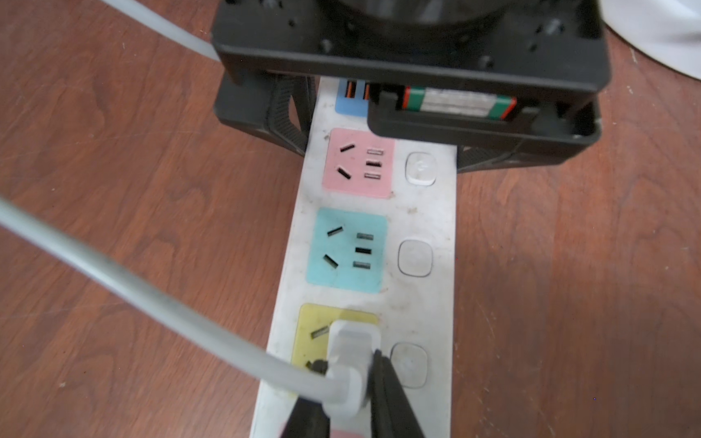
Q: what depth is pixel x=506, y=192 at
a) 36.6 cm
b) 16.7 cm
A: b
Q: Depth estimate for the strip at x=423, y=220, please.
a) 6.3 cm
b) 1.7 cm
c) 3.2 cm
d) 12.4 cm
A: d
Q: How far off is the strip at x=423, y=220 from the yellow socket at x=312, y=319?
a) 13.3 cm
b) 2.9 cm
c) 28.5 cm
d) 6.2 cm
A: d
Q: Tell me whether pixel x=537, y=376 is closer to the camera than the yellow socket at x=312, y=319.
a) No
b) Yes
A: a
